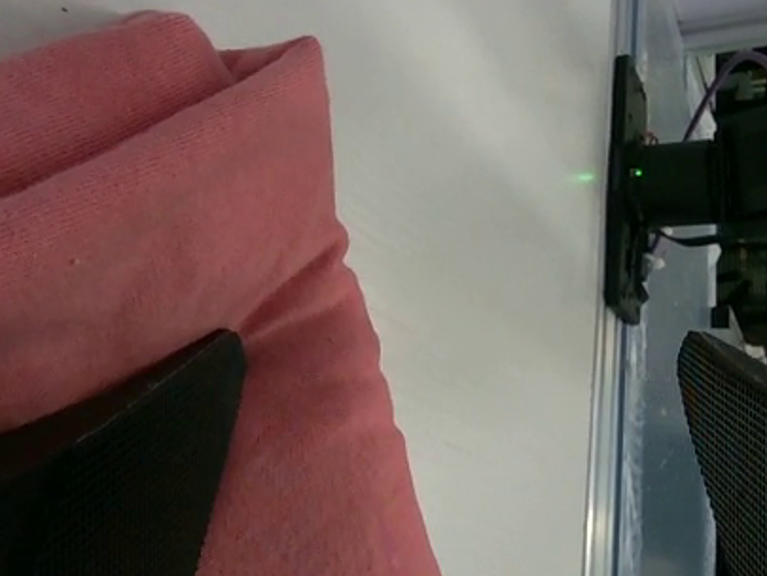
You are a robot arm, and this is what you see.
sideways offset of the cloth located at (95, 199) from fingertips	left by 0.050 meters
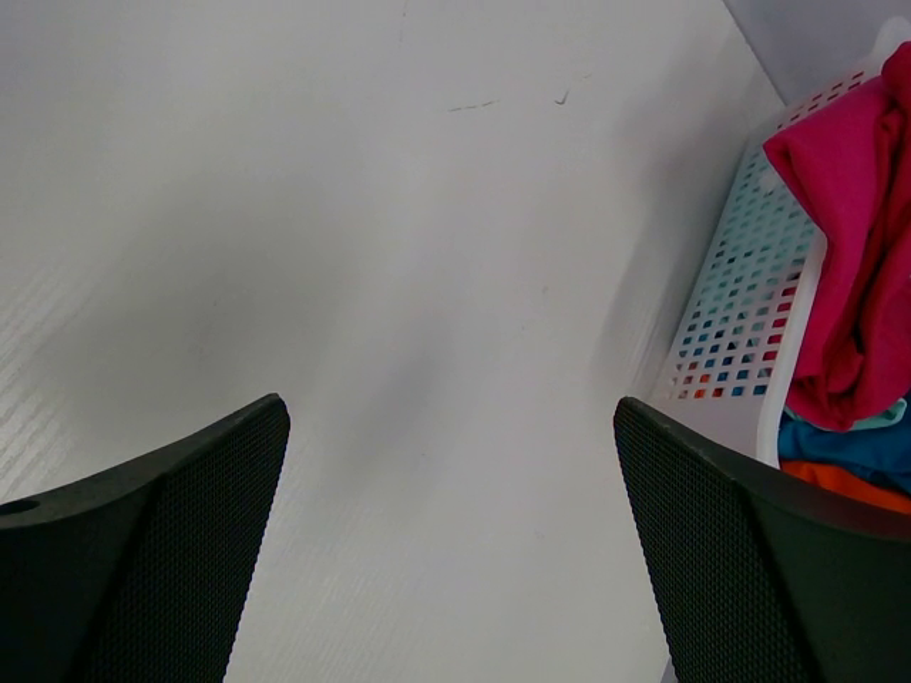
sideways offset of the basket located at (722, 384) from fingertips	right by 0.154 meters
